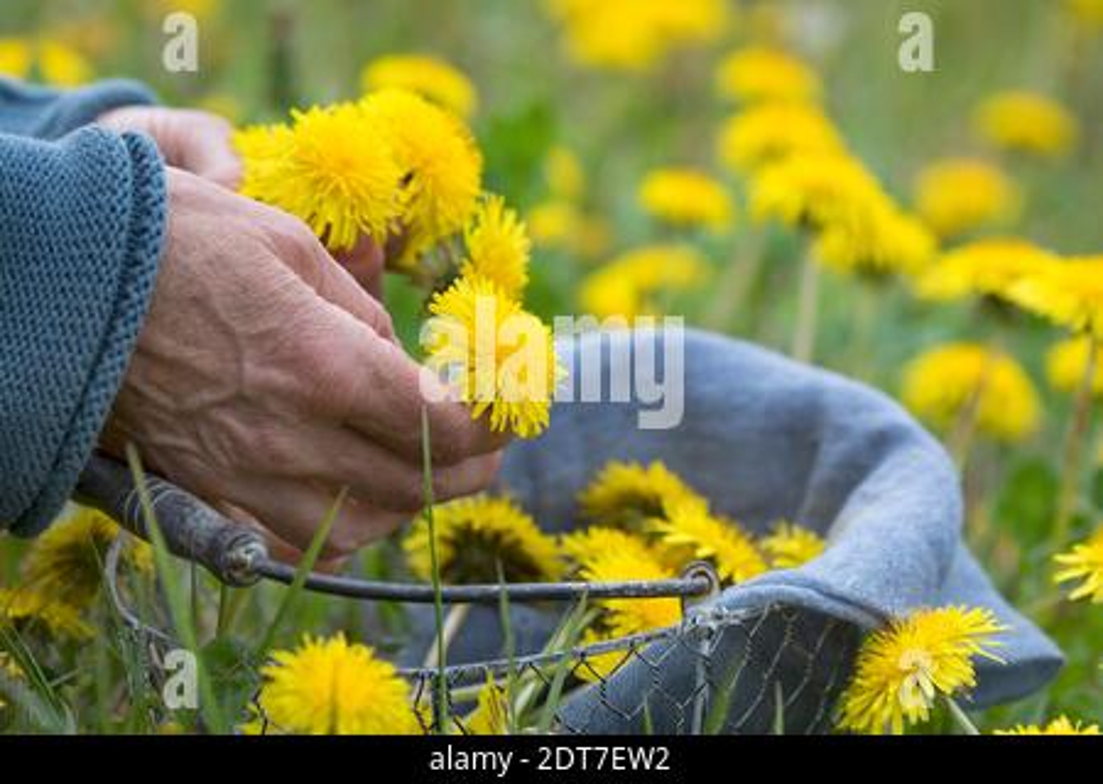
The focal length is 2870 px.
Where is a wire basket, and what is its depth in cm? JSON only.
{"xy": [594, 679], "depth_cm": 87.4}
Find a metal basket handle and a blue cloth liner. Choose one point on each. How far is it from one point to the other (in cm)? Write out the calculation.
Metal basket handle: pixel (258, 564), depth ~ 80.8 cm
Blue cloth liner: pixel (761, 483), depth ~ 104.6 cm
Offset across the image ~ 16.0 cm
Depth offset = 104.6 - 80.8 = 23.8 cm
Distance = sqrt(offset across the image**2 + depth offset**2) = sqrt(16.0**2 + 23.8**2) = 28.7 cm
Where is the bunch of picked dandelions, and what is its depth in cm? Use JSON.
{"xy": [432, 233], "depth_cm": 94.2}
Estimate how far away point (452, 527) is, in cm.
97.4
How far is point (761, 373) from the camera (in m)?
1.053
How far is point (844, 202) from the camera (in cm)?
128.0
